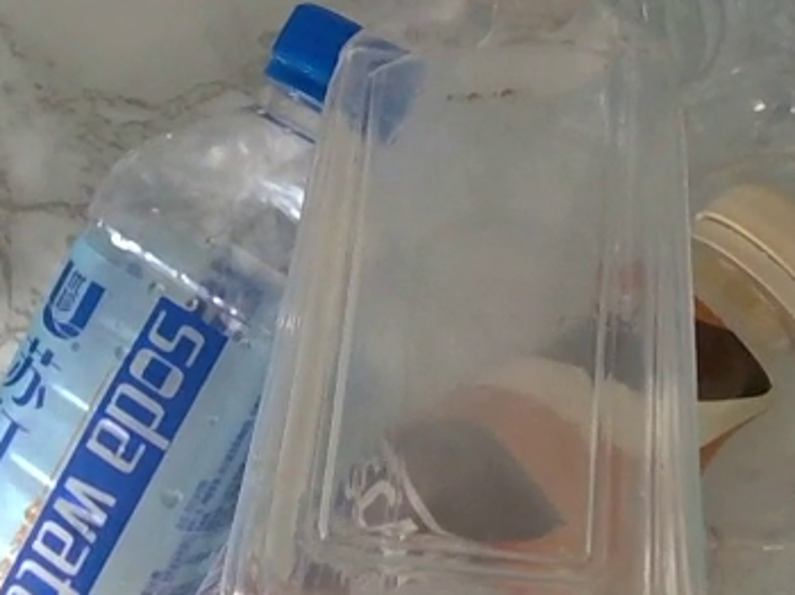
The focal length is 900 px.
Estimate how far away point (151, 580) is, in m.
0.167
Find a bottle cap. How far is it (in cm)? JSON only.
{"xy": [757, 232], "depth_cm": 16.9}
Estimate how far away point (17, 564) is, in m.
0.168
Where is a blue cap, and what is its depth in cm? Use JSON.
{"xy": [310, 44], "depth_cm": 18.1}
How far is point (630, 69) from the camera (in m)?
0.153
